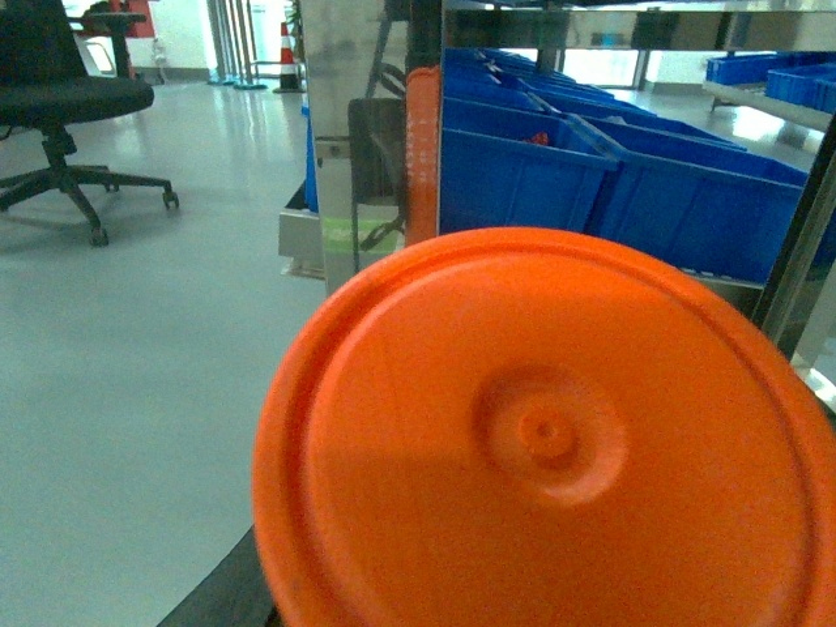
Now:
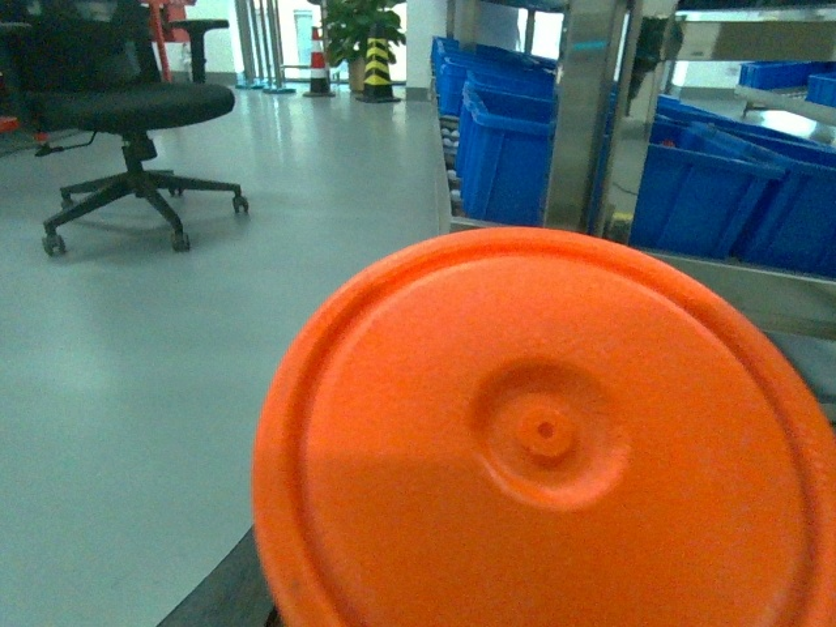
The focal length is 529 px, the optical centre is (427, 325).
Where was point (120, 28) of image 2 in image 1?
[38, 21]
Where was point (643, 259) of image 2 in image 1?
on the gripper
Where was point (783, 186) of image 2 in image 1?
[620, 177]
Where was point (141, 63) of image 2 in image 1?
[63, 57]
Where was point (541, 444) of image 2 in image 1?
moved
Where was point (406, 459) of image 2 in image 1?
moved
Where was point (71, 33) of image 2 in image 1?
out of view
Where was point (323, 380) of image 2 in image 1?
moved
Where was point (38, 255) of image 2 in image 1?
out of view
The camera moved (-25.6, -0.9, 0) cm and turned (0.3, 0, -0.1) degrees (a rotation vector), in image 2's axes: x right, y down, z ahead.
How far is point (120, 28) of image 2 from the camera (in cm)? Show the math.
Same point in image 1: (38, 21)
Lens distortion: small
With the camera's turn undone = (38, 21) rotated by (-0.3, 0, 0.1) degrees = (40, 24)
Parallax in x = 40 − 120 = -80 px
Pixels from centre = 40 − 427 = -387 px
Depth = (focal length × move right − pixels from centre × move ahead) ÷ parallax = (529 × (-25.6) − (-387) × 0) ÷ (-80) = (-13542.4 − 0) ÷ (-80) = -13542.4 ÷ (-80) = 169.3 cm
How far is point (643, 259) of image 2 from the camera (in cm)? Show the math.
Same point in image 1: it moves with the camera, so can't triangulate
Depth by eye ≈ 8.0 cm
